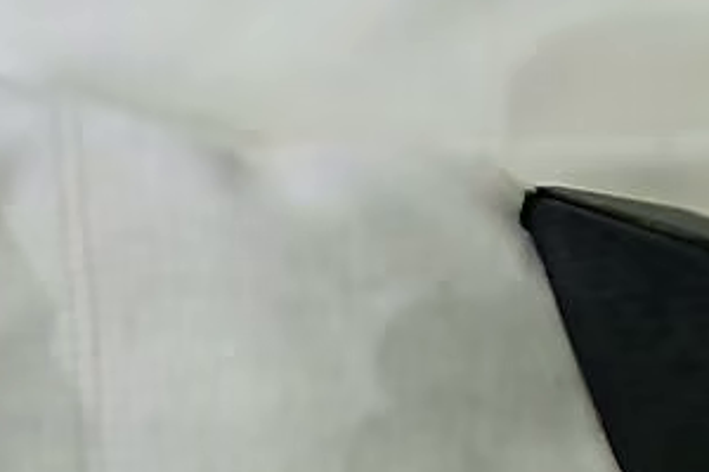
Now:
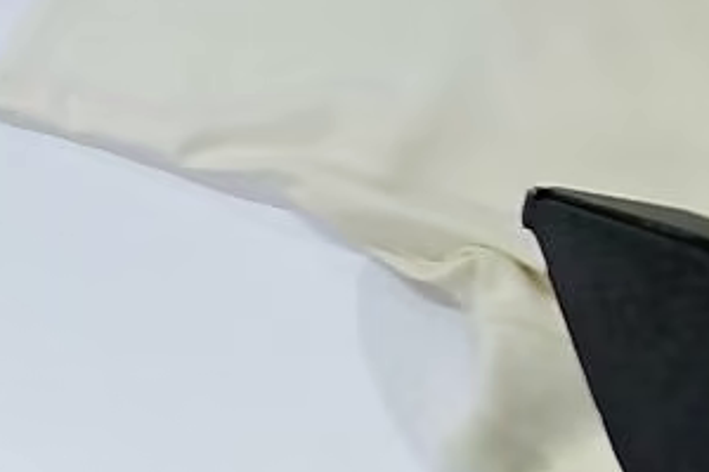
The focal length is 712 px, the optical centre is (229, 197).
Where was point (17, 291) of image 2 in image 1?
out of view
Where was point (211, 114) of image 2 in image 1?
out of view
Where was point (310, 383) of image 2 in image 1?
out of view
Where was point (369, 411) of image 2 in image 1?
out of view
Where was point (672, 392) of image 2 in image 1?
on the gripper
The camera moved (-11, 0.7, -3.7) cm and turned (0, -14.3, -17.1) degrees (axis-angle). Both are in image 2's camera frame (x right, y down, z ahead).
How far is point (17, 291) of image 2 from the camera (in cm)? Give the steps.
In image 1: out of view, so can't triangulate
Estimated depth: about 28.2 cm
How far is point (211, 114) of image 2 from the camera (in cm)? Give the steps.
In image 1: out of view, so can't triangulate
Estimated depth: about 27.4 cm
